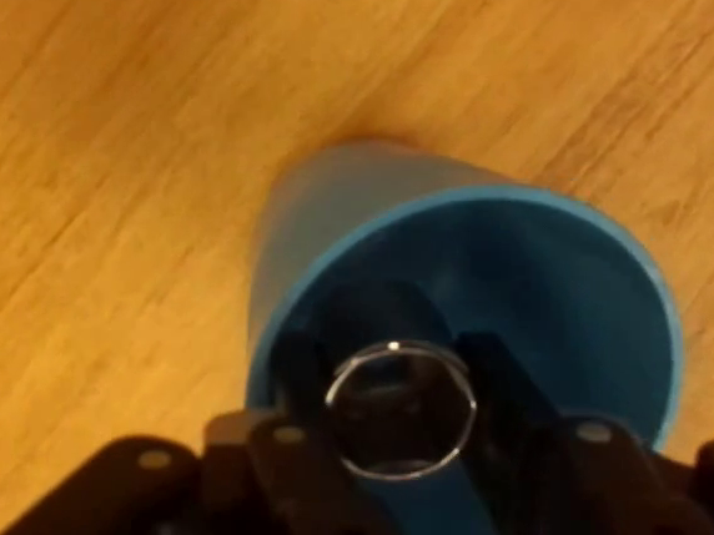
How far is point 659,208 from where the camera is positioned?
25.3 cm

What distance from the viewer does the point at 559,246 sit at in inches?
7.69

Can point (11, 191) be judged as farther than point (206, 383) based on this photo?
No

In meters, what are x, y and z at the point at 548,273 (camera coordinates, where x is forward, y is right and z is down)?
(0.207, 0.041, 0.001)

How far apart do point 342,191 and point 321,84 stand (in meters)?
0.05

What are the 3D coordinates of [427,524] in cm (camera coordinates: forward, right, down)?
(17.4, 1.3, 4.8)

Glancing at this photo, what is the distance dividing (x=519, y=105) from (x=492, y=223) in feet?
0.11

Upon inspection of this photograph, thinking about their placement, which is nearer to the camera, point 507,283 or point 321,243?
point 321,243

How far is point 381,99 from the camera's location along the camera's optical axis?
22.4cm

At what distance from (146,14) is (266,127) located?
3.8 cm

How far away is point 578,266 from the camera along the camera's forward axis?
19.1 cm

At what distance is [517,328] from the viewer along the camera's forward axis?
21.9 cm

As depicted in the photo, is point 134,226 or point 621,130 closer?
point 134,226

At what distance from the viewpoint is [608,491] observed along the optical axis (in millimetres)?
113

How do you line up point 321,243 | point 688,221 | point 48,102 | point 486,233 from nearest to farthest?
point 321,243
point 48,102
point 486,233
point 688,221

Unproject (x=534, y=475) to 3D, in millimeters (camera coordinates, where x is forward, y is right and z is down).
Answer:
(138, 26, 31)

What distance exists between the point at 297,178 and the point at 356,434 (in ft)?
0.23

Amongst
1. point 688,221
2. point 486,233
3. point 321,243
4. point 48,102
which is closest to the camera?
point 321,243

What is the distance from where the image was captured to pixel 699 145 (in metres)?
0.25

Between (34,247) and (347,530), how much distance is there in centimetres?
14.4

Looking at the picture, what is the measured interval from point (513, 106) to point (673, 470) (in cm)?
12.0

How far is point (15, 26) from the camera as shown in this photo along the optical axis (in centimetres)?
19.6

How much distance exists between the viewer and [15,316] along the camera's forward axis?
21.9 centimetres
